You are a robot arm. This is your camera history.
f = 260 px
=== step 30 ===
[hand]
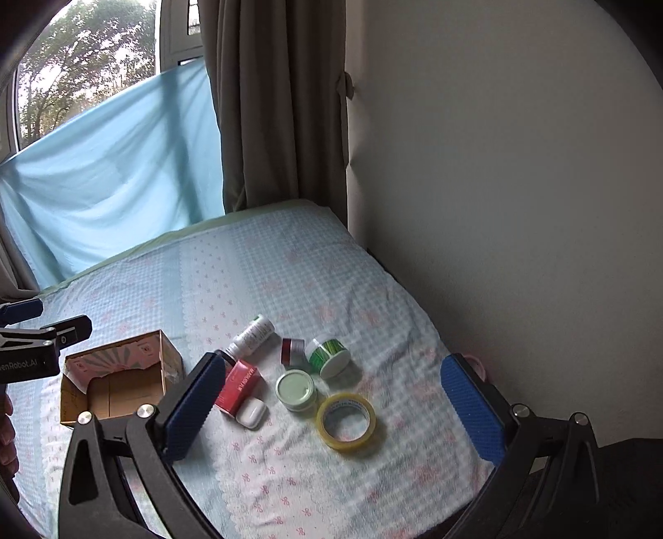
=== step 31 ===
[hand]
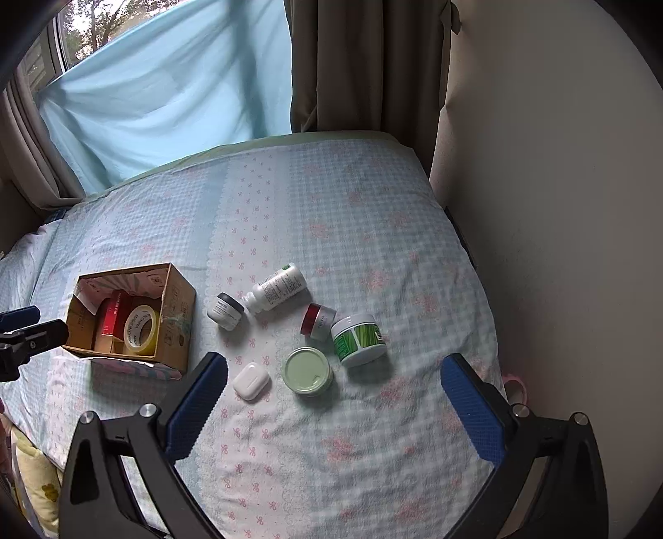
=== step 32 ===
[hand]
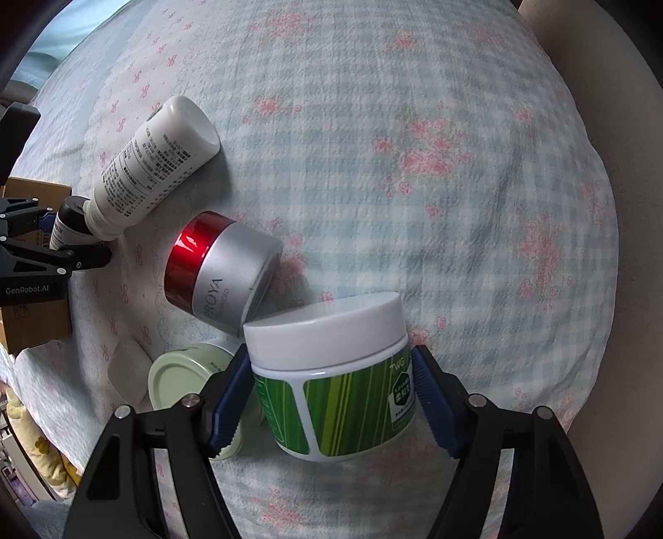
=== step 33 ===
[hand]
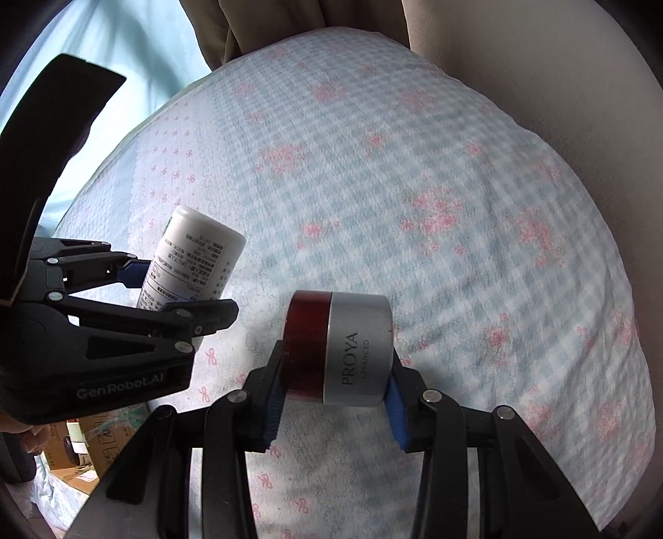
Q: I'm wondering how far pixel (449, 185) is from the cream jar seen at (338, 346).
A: 172 mm.
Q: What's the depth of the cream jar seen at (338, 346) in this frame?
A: 94 mm.
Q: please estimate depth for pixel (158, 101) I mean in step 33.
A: 502 mm.
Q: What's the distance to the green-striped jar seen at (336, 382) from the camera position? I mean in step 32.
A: 74 mm.
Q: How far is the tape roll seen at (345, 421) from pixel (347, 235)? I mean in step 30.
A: 575 mm.
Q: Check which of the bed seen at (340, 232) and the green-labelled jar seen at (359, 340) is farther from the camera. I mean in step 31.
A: The bed.
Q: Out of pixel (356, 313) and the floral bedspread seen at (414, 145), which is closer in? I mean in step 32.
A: Pixel (356, 313).
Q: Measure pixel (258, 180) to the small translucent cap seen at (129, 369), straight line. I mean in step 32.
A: 170 mm.
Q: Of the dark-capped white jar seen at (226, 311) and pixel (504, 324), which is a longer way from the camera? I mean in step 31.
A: Pixel (504, 324).
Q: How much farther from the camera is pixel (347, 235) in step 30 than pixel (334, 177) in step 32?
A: 683 mm.
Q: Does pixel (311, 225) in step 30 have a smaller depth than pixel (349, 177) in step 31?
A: No.
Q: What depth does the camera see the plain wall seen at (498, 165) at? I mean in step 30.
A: 382 mm.
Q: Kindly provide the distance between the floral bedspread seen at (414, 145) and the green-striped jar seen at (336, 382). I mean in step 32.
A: 125 mm.
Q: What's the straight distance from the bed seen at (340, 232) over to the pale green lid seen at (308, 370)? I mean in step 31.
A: 275 mm.
